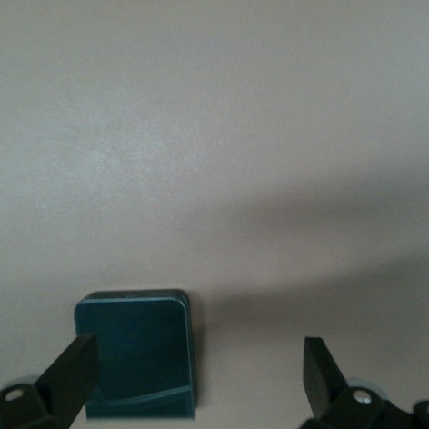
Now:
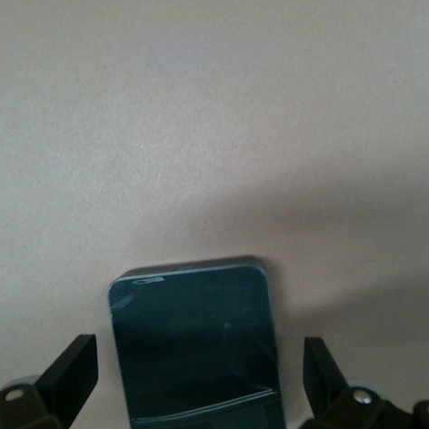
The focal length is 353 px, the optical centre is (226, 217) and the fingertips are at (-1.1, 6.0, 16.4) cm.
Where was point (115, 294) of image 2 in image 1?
[80, 313]
